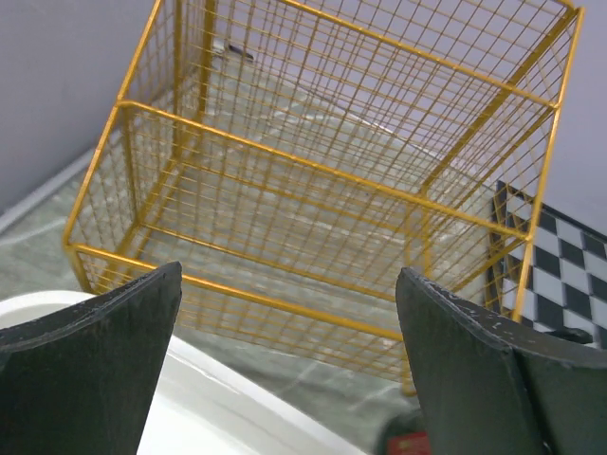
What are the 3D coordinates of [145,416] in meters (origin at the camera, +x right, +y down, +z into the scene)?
(-0.051, 0.060, 0.119)

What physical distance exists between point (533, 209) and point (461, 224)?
0.733 ft

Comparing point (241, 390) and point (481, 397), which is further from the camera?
point (241, 390)

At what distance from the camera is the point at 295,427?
0.203 metres

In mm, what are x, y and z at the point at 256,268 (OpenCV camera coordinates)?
(-42, 36, 341)

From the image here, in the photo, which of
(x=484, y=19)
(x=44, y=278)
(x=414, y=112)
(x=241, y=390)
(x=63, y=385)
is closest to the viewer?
(x=63, y=385)

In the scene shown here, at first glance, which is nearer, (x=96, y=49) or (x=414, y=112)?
(x=96, y=49)

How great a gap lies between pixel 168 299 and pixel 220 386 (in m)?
0.096

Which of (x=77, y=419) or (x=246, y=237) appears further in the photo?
(x=246, y=237)

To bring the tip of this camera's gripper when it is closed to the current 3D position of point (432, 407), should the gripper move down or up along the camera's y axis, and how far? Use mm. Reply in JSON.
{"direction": "down", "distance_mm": 34}

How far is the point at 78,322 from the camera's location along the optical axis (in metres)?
0.088

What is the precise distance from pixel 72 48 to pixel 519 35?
0.436 meters

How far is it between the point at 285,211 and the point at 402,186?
0.528ft

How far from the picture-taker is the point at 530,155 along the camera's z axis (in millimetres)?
475

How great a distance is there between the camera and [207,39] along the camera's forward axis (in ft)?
1.093

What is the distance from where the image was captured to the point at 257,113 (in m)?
0.458

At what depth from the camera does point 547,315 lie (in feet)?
1.241

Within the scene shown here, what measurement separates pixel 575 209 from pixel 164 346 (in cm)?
56.2

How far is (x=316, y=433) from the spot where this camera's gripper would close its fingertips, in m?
0.109

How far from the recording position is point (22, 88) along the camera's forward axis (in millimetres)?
295

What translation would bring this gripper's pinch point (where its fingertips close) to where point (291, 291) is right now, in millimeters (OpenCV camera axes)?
(-4, 38, 188)

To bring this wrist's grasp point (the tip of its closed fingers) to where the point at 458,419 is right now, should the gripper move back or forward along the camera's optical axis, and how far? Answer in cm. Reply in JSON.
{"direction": "back", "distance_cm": 6.0}

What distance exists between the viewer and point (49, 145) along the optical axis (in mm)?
349

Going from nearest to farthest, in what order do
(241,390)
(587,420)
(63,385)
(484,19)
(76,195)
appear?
(587,420) < (63,385) < (241,390) < (76,195) < (484,19)

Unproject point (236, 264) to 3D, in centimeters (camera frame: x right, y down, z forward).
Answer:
(-5.9, 3.2, 33.8)

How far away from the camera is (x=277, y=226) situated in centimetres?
37.3

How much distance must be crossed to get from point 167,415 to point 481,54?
472 millimetres
